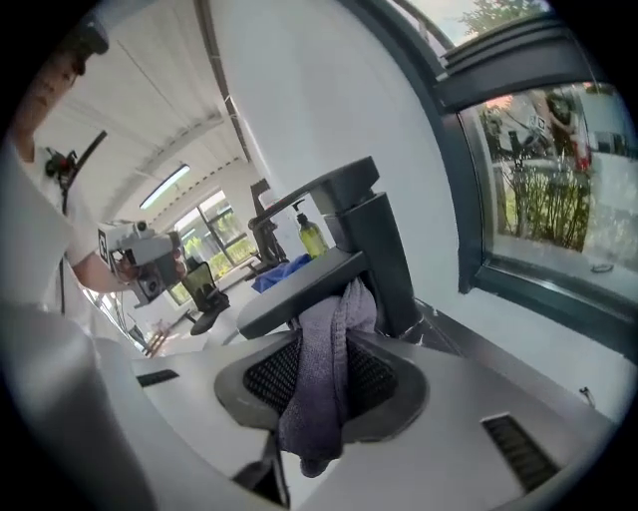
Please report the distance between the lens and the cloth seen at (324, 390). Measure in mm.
Roughly 80 mm
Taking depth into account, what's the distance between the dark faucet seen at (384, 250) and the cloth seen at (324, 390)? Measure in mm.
Roughly 109 mm
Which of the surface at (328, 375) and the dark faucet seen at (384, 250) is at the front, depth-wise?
The surface at (328, 375)
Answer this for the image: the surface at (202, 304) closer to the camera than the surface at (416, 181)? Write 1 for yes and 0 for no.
0
